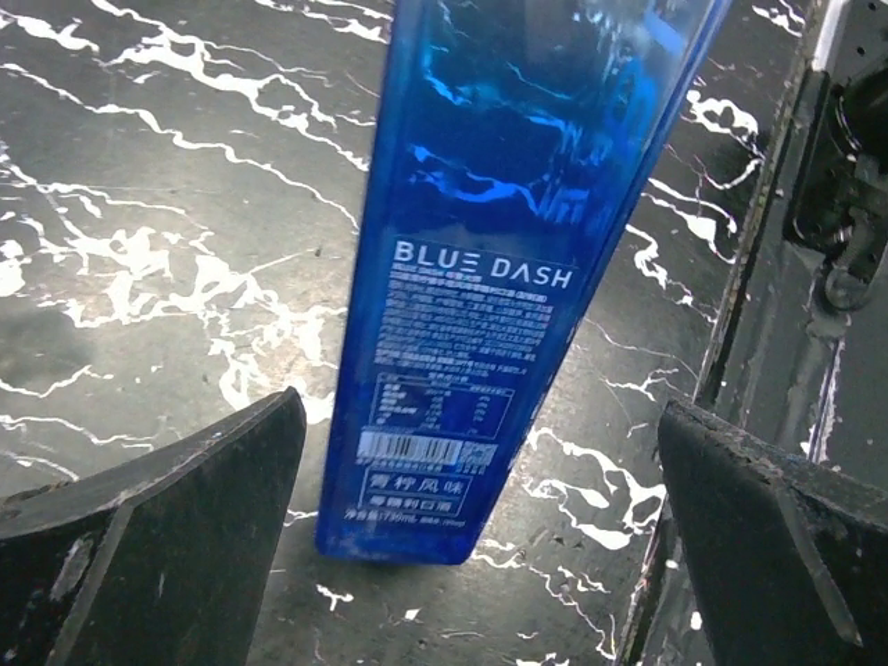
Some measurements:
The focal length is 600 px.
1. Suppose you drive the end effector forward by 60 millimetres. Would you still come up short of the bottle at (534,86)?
nope
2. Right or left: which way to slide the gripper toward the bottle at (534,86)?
right
